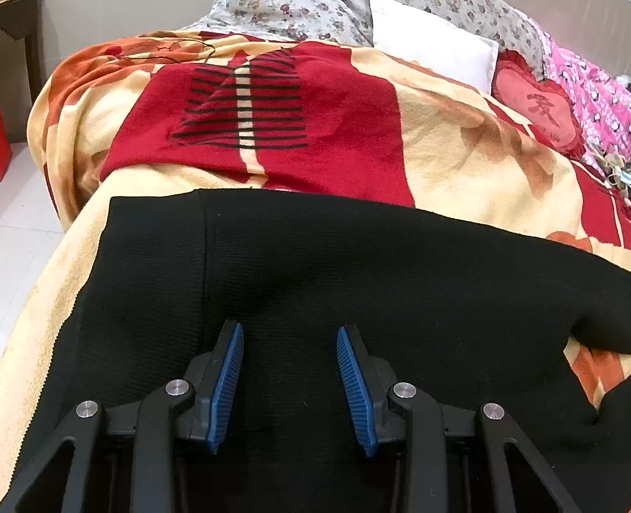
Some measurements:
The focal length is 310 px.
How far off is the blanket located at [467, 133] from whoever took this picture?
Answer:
approx. 9.3 in
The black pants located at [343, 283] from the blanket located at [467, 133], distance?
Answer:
approx. 7.9 in
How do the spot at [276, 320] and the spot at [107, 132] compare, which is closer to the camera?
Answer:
the spot at [276, 320]
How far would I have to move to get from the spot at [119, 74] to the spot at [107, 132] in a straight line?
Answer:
approx. 3.3 in
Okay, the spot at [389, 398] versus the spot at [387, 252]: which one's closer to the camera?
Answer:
the spot at [389, 398]
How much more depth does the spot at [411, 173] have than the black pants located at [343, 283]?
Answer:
approx. 3.7 in
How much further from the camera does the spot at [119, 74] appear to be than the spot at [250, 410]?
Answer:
approx. 6.0 in
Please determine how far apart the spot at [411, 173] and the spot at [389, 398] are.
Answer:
approx. 7.8 in
